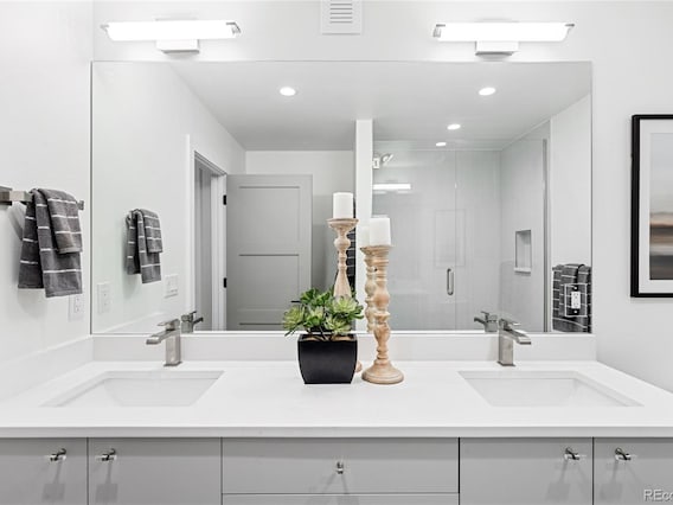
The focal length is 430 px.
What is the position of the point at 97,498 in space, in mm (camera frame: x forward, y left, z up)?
(1121, 618, -637)

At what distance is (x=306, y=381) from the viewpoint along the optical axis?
1.43 meters

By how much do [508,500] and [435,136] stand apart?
128cm

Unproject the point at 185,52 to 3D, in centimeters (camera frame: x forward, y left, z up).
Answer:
(176, 62, 82)

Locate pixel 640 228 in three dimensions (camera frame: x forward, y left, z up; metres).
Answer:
(1.70, -1.21, 0.10)

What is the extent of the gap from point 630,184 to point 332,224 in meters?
1.21

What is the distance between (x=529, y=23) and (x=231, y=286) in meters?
1.59

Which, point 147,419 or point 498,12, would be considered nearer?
point 147,419

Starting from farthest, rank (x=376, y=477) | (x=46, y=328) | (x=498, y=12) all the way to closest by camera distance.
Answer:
(x=498, y=12), (x=46, y=328), (x=376, y=477)

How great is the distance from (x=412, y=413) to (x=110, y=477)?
807 mm

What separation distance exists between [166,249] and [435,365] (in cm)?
119

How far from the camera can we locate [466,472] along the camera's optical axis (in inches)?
43.8

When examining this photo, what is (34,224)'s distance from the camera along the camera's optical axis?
133cm

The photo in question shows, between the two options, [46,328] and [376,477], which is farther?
[46,328]

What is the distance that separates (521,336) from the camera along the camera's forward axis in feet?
5.17

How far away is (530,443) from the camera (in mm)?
1110

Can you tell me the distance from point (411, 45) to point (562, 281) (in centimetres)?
114

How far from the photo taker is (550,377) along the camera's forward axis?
1597 mm

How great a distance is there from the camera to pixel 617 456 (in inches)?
43.7

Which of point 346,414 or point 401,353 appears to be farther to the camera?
point 401,353

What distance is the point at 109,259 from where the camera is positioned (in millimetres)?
1749

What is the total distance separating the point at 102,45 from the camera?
5.78ft

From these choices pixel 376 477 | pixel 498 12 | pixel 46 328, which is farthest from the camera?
pixel 498 12
